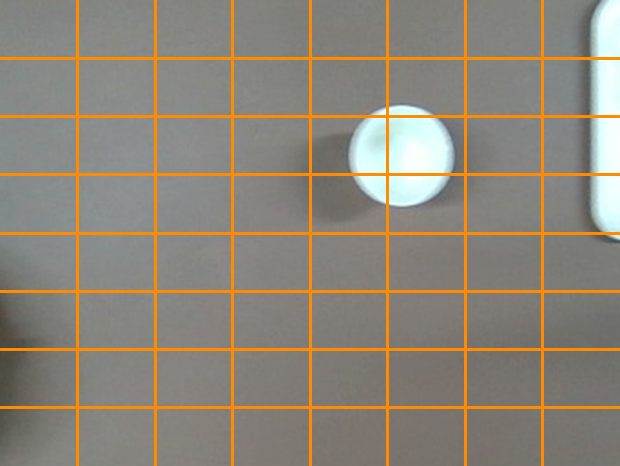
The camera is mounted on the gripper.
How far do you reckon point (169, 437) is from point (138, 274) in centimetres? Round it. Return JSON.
{"value_cm": 16}
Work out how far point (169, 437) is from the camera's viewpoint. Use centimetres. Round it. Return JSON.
{"value_cm": 65}
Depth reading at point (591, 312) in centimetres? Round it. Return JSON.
{"value_cm": 65}
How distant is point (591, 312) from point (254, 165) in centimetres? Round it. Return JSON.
{"value_cm": 34}
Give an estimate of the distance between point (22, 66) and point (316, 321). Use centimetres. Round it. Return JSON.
{"value_cm": 35}
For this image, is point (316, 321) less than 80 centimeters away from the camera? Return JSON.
{"value": true}
